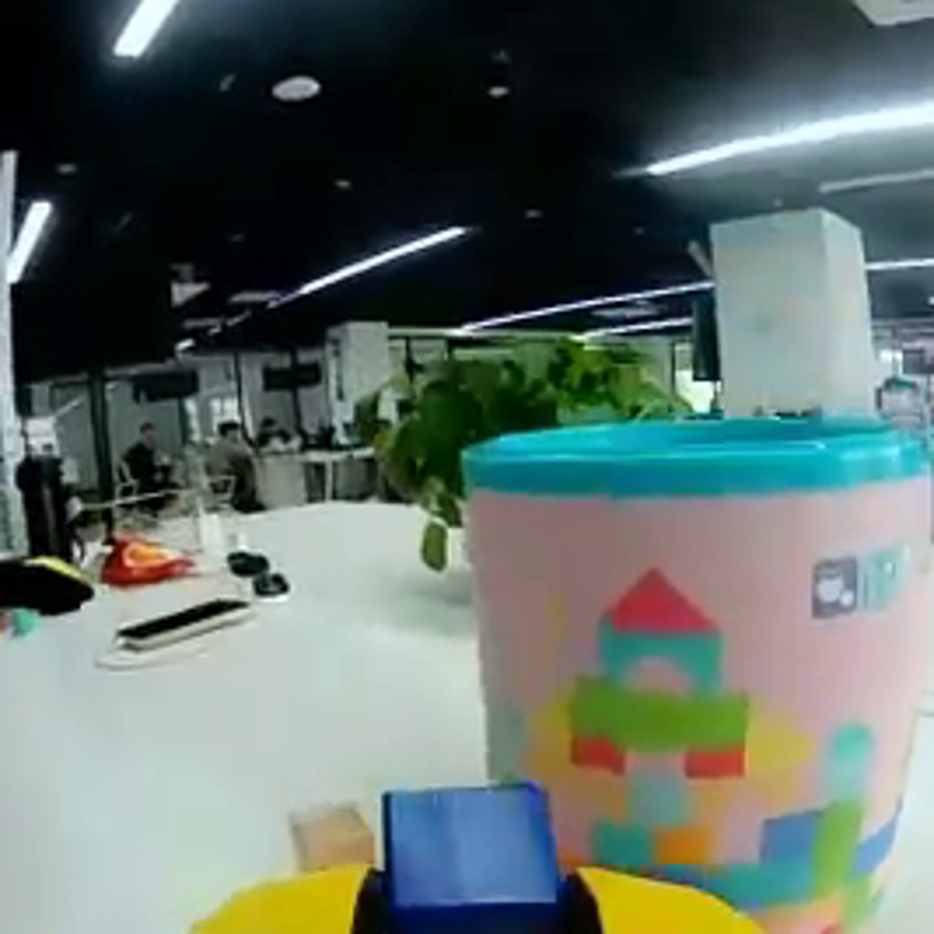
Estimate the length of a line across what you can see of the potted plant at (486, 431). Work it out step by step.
Physical size ≈ 29.0 cm
Edges: (395, 492), (614, 346)
Apparent size = √((614 - 395)² + (492 - 346)²) = 263 px
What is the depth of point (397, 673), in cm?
63.6
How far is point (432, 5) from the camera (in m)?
2.455
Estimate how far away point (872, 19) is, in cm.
193.4
